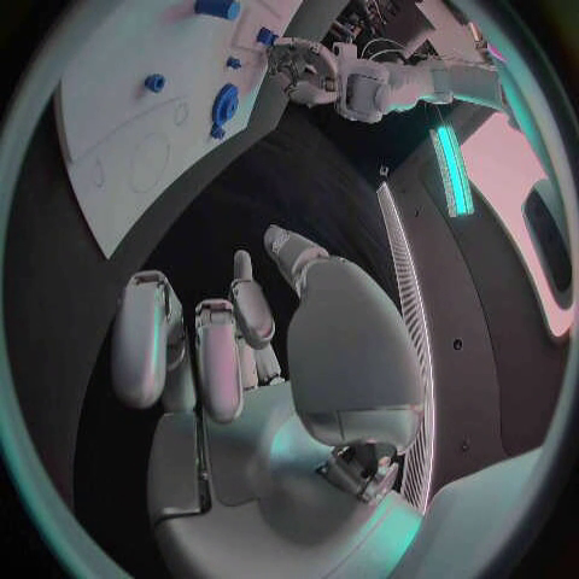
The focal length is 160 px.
Could you estimate how far the point at (381, 162) is from the camera? Answer in meters.
=> 2.57 m.
Give me the direct distance from the point at (352, 243) to the point at (410, 292). Answer in meters.
=> 1.03 m.
So is the point at (368, 210) further from the camera than 1 m, would you say? Write 1 for yes and 0 for no.
=> 1
Give me the direct distance from the point at (413, 170) to the point at (164, 198). Answer in meters.
=> 3.48 m.
From the camera, how far is the point at (378, 191)? Answer in meters.
=> 3.03 m.
Does the camera see the point at (410, 292) at a greater distance than the point at (413, 170)? Write 1 for yes and 0 for no.
=> 0
